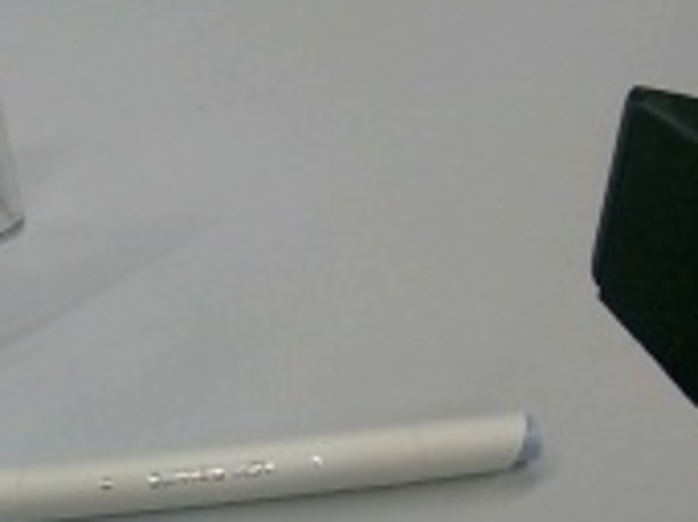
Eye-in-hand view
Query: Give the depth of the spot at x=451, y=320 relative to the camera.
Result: Approx. 0.260 m
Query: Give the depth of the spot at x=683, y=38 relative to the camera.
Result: Approx. 0.377 m
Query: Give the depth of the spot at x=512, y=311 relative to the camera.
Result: Approx. 0.264 m
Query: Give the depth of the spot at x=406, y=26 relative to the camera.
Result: Approx. 0.379 m
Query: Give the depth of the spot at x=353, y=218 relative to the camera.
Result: Approx. 0.289 m
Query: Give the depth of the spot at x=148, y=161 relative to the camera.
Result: Approx. 0.304 m
